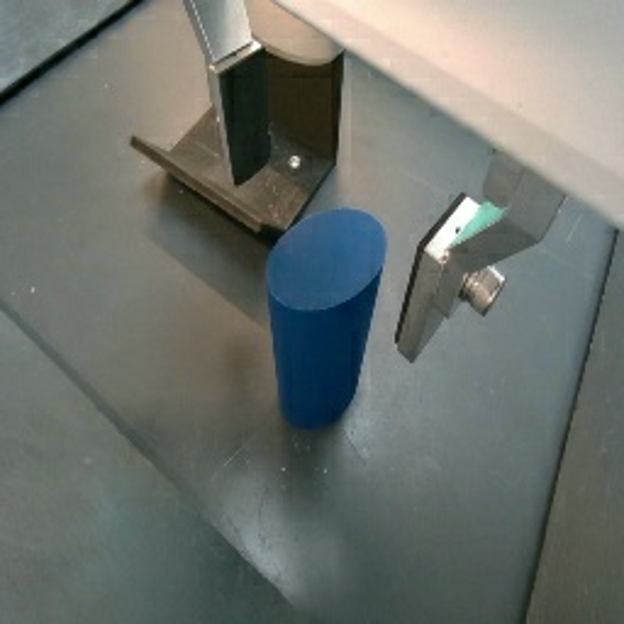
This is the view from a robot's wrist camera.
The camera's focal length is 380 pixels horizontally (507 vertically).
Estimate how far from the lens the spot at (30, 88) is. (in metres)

0.363 m.

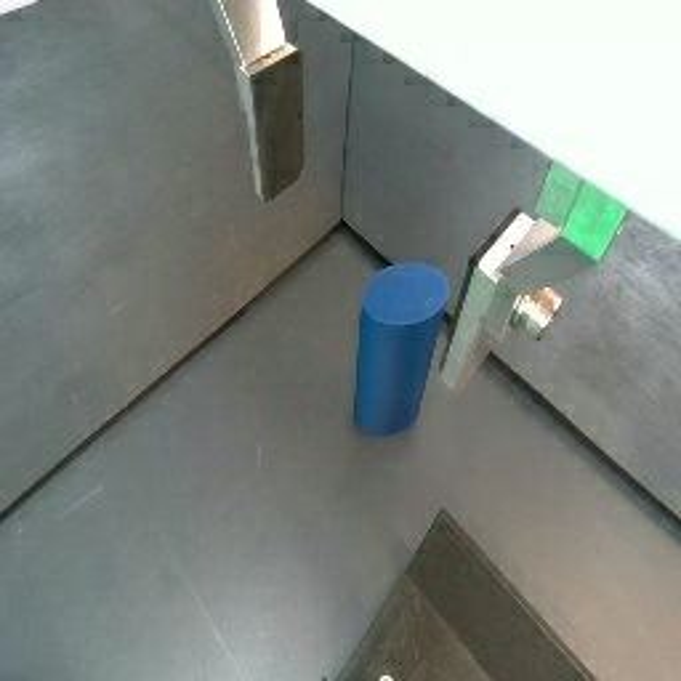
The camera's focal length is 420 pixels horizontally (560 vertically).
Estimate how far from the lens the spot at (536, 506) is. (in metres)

0.288 m.

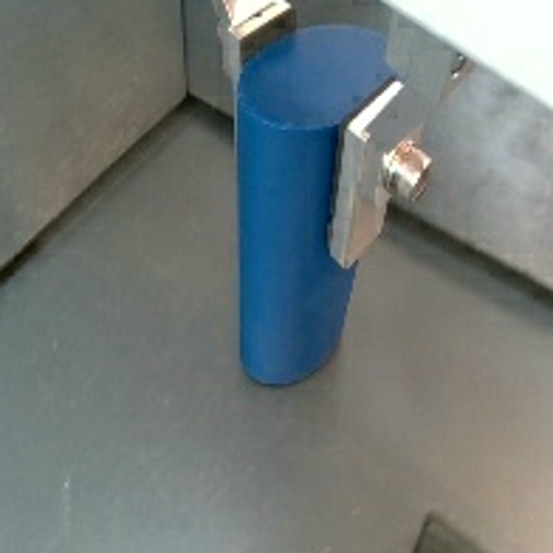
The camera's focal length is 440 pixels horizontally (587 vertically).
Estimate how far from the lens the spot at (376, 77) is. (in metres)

0.133 m.

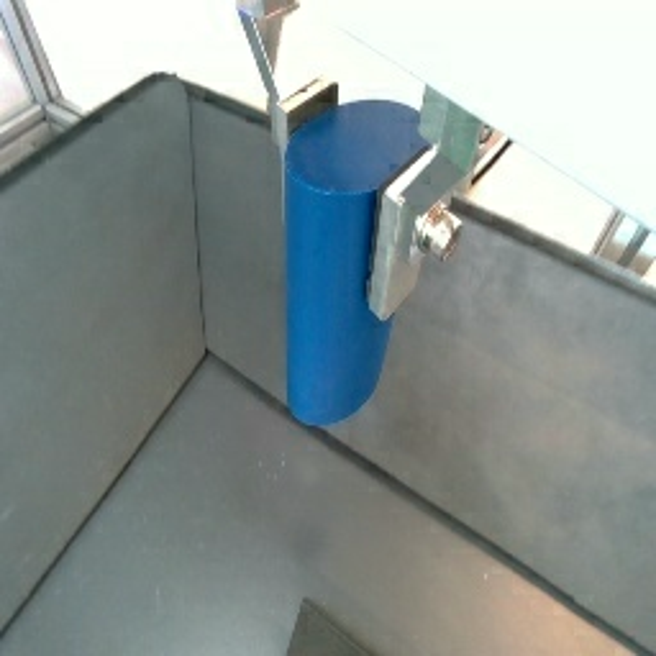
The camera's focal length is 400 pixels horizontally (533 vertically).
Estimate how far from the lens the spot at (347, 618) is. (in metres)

0.340 m.

